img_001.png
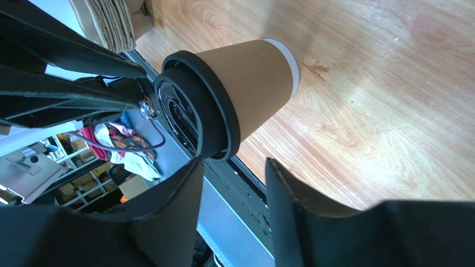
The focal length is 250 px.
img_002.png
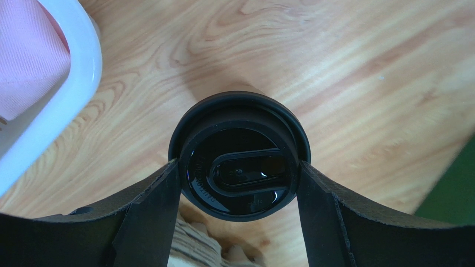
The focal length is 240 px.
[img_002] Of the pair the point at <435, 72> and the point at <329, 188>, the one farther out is the point at <435, 72>.
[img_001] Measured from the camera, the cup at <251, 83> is 16.9 cm away.
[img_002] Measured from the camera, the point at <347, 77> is 23.6 cm away.
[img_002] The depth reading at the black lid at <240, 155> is 13.3 cm.
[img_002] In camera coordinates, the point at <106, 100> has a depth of 23.0 cm.
